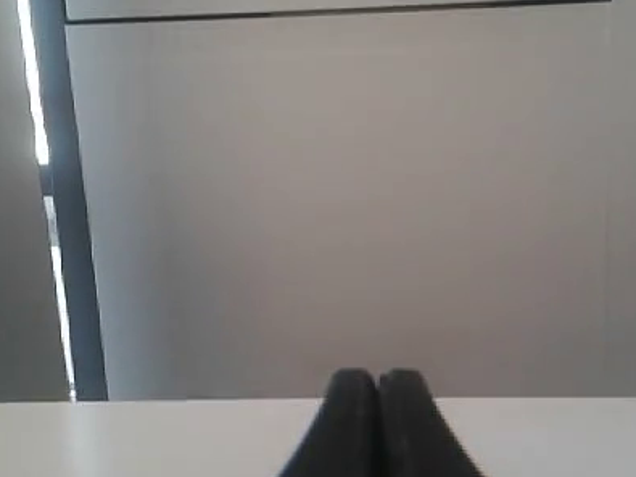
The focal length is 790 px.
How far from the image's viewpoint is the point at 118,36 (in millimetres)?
1162

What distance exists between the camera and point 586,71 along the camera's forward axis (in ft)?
3.543

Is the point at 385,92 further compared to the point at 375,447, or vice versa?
the point at 385,92

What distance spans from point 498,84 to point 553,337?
15.10 inches

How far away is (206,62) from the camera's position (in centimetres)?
115.5

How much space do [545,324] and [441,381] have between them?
178 millimetres

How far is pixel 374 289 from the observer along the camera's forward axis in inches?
47.00

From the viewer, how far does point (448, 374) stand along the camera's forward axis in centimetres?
120.6

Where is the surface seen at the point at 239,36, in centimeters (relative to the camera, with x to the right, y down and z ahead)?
(-11.3, -29.0, 114.1)

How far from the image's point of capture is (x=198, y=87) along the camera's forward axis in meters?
1.165

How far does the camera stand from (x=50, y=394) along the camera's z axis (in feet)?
4.097

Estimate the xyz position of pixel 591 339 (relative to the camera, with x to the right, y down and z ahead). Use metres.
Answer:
(0.406, 0.149, 1.162)

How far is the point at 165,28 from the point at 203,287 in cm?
38.9

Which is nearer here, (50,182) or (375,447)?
(375,447)

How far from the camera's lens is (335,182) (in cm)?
116.8

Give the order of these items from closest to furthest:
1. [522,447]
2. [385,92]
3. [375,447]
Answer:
[375,447], [522,447], [385,92]

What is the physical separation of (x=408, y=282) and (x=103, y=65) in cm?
55.0

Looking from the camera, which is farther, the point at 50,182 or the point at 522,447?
the point at 50,182

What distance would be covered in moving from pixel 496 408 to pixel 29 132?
2.566 feet

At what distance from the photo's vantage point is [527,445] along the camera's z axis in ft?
2.122

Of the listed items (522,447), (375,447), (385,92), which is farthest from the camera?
(385,92)

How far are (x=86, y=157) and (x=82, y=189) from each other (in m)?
0.050

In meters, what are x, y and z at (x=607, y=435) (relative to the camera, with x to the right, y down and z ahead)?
(0.243, 0.165, 0.660)
